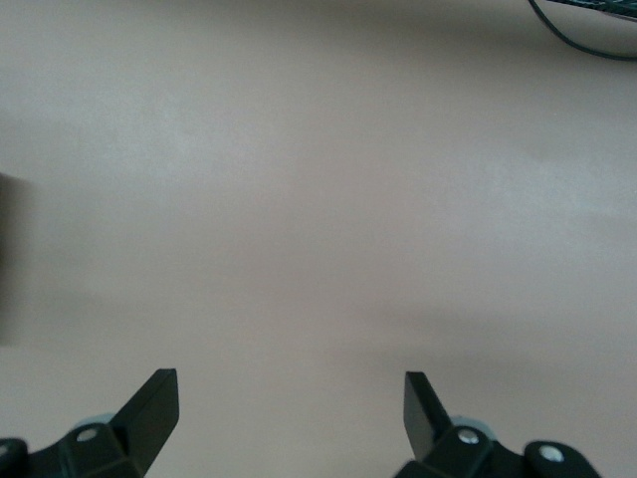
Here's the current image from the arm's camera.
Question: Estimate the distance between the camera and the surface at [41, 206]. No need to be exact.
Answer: Approximately 56 cm.

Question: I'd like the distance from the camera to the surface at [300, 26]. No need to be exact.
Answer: Approximately 54 cm.

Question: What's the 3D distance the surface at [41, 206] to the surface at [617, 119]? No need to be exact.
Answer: Approximately 86 cm.

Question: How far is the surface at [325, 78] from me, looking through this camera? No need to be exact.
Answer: Approximately 55 cm.

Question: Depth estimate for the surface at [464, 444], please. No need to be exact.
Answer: Approximately 10 cm.

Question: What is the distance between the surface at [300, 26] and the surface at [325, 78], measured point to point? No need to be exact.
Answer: Approximately 8 cm.

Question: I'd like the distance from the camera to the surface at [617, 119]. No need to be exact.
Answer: Approximately 56 cm.

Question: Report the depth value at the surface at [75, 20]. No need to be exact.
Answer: Approximately 54 cm.

